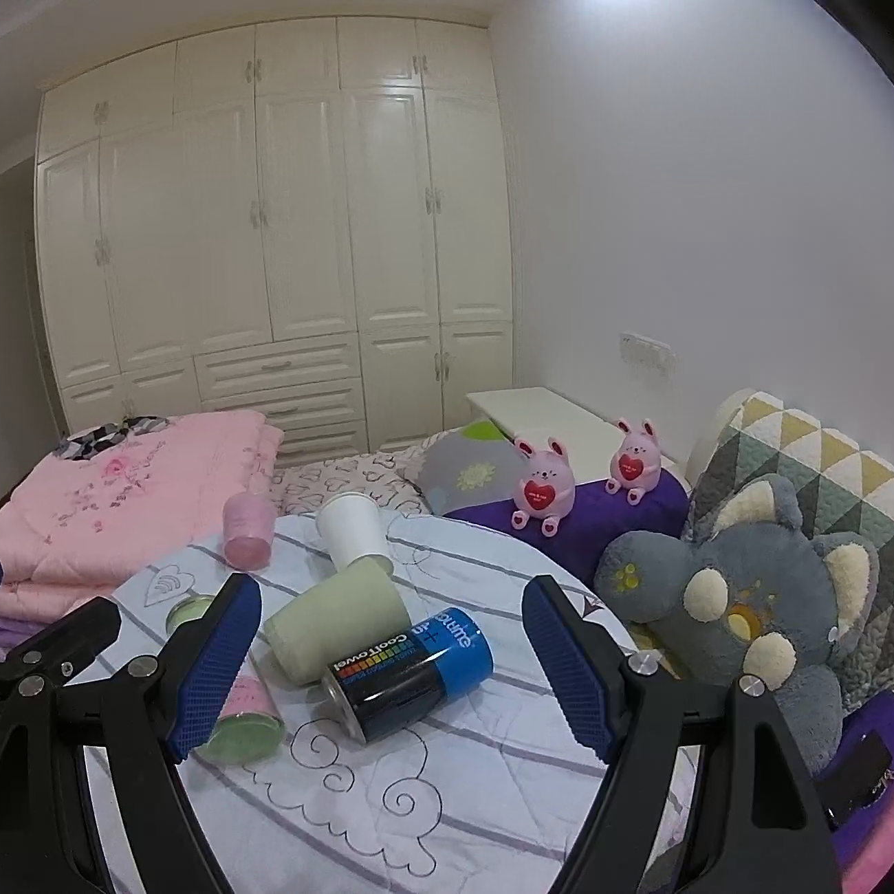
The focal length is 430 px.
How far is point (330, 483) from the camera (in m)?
1.532
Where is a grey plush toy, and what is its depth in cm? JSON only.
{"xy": [734, 619], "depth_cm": 48.0}
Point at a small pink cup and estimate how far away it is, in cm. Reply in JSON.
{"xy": [247, 531], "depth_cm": 43.2}
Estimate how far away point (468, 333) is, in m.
2.006
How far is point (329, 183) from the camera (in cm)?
157.8
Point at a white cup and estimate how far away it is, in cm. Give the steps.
Location: (353, 529)
Edge pixels: (325, 544), (382, 529)
Apparent span = √((382 − 325)² + (544 − 529)²) = 59 px
Physical span ≈ 5.9 cm
Depth = focal length × physical span ÷ apparent span = 430 × 5.9 ÷ 59 = 43.0 cm
